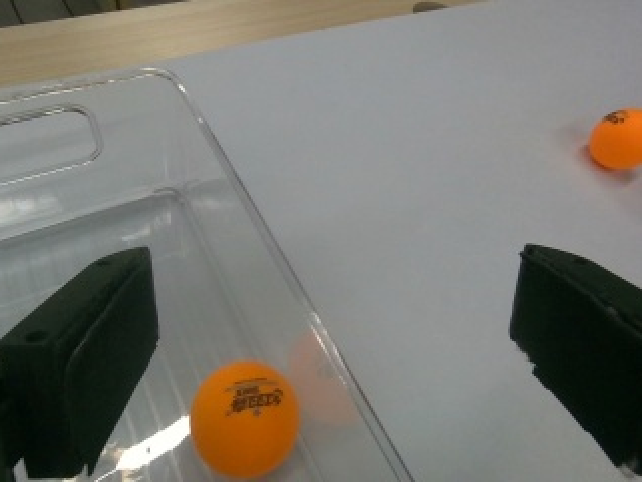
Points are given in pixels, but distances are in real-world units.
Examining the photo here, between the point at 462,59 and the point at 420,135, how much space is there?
10.9 centimetres

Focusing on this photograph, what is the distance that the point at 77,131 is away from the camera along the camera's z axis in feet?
0.821

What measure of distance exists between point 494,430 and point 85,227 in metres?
0.223

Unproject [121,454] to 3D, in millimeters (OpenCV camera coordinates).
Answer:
(-80, 85, 168)

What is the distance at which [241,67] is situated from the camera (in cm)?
30.9

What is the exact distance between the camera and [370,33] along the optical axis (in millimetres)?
361

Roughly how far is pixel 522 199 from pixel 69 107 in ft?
0.863

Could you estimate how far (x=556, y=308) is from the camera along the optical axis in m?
0.074

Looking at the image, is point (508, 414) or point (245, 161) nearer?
point (508, 414)

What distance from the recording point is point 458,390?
211mm

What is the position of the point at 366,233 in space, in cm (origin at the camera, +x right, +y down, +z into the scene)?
(2.5, -0.4, 25.0)

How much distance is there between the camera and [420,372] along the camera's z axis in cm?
21.2

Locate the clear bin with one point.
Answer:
[17, 159]

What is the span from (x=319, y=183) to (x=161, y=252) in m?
0.101

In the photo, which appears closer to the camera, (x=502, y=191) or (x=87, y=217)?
(x=87, y=217)

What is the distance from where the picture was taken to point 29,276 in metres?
0.199

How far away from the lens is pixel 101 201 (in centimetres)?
22.7
